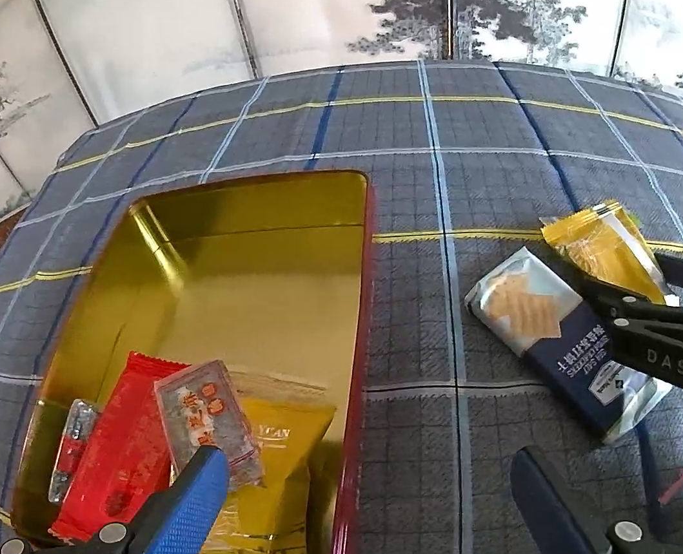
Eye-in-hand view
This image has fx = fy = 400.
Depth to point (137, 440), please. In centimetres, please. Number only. 16.0
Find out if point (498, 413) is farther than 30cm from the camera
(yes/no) no
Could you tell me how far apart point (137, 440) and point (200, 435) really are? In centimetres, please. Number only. 6.1
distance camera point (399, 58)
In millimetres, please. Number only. 880
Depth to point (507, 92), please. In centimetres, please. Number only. 39.5
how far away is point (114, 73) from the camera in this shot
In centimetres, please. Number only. 86.1
